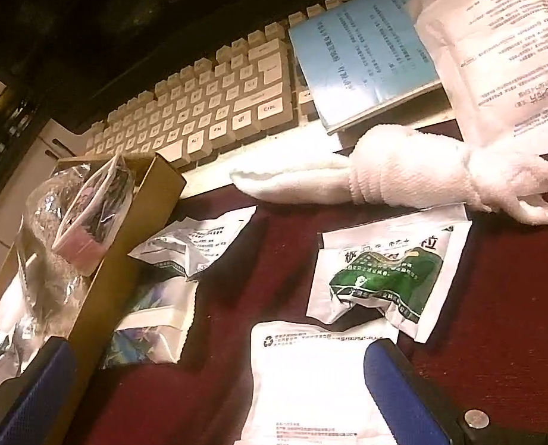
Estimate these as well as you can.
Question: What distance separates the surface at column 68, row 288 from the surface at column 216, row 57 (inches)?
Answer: 10.1 inches

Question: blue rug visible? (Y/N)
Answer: N

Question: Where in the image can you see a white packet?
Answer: column 315, row 406

